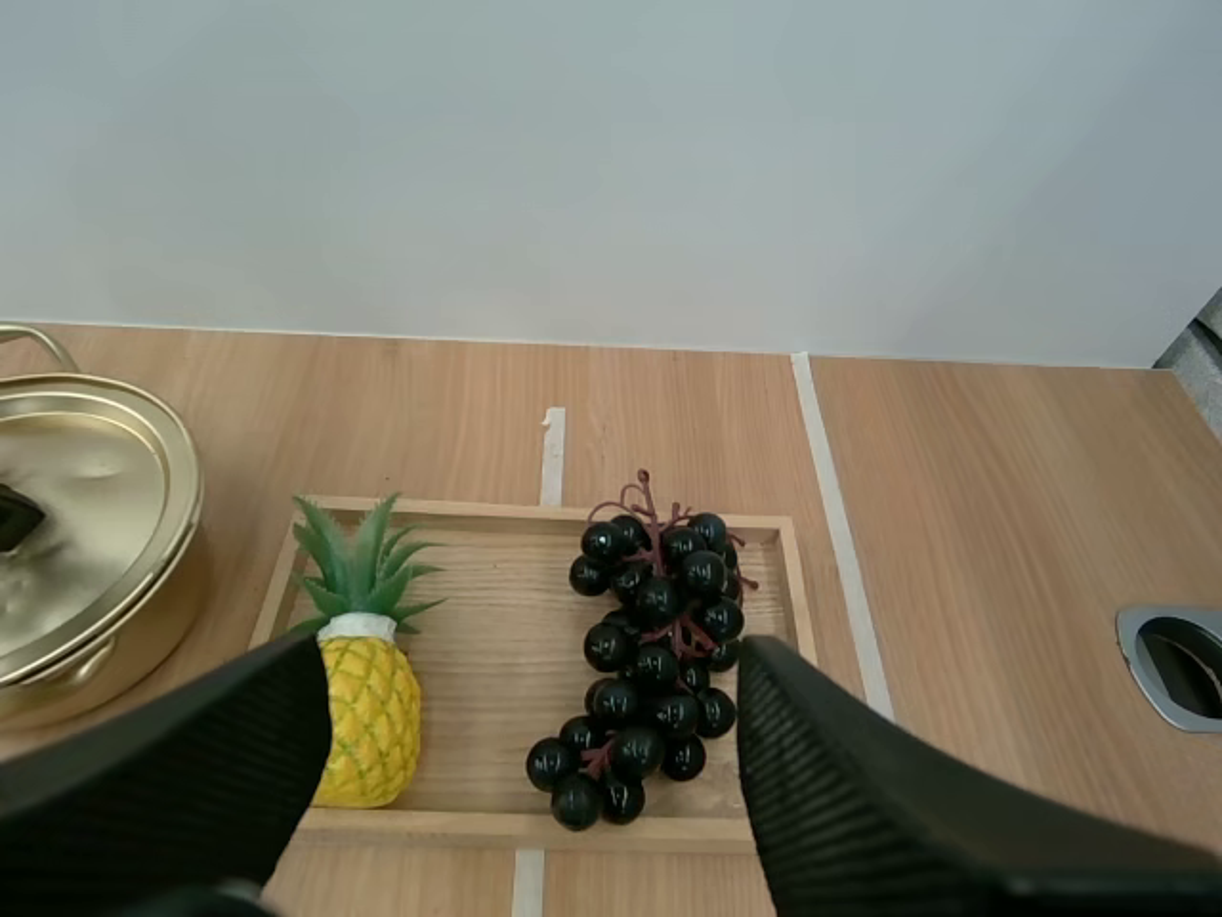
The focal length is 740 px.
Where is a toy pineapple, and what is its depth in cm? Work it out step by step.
Location: (367, 572)
Edges: (364, 519), (376, 805)
Size in pixels = sqrt((376 - 364)^2 + (805 - 519)^2) = 286 px
True size ≈ 12.1 cm
Distance from the camera = focal length * true size / size in pixels = 740 * 12.1 / 286 = 31.3 cm
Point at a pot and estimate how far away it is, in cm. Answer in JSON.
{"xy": [104, 572], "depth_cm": 29.9}
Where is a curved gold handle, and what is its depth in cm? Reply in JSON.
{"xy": [10, 333], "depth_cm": 35.6}
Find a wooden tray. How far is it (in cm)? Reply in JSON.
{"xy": [499, 663], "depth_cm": 35.2}
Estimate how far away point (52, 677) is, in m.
0.278
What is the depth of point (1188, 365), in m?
0.508
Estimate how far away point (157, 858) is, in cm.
7.5
